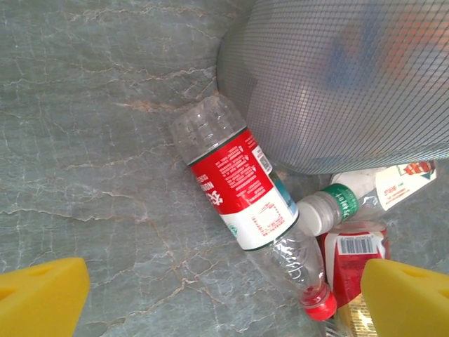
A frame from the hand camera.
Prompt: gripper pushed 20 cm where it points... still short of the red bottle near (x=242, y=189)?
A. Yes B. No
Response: B.

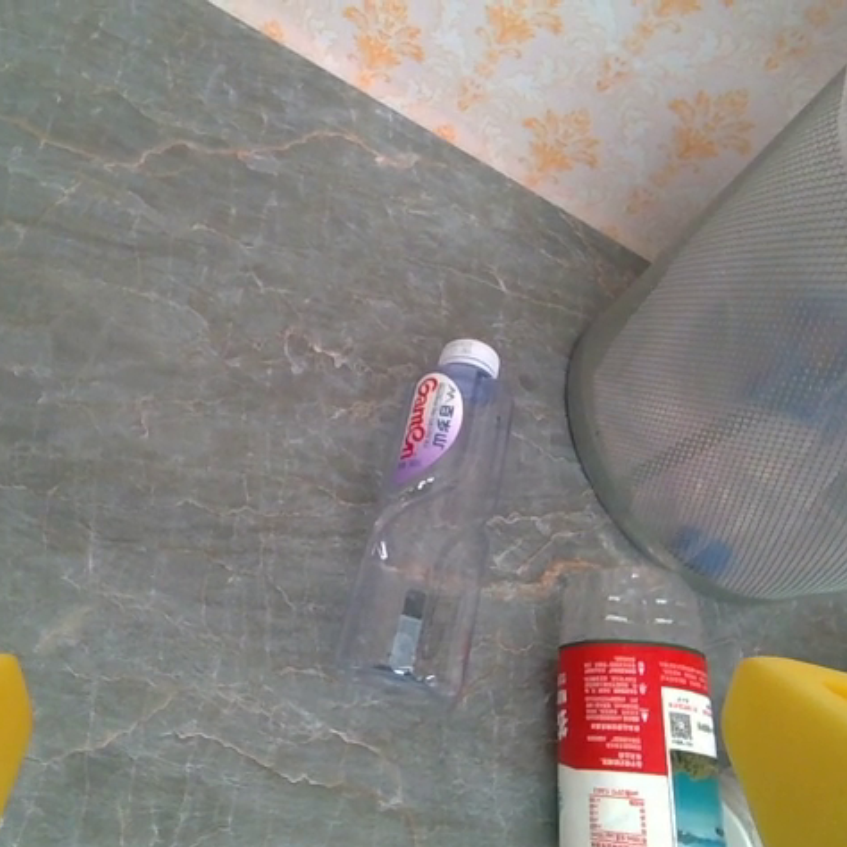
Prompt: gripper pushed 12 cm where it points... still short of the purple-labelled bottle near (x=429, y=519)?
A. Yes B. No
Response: A.

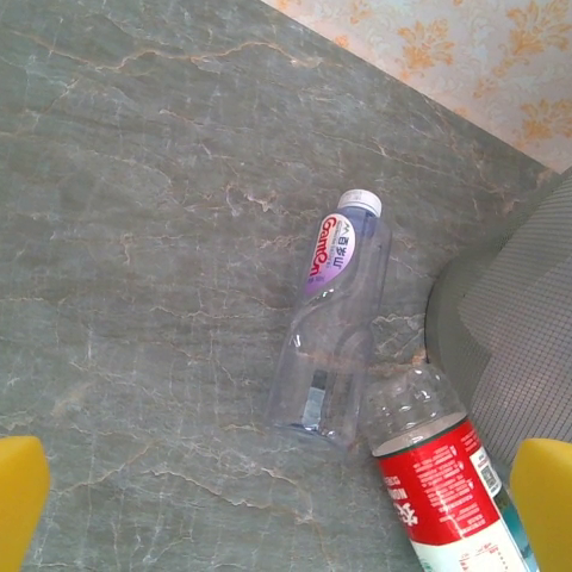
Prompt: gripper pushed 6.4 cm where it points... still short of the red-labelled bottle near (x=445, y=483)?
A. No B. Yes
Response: B.

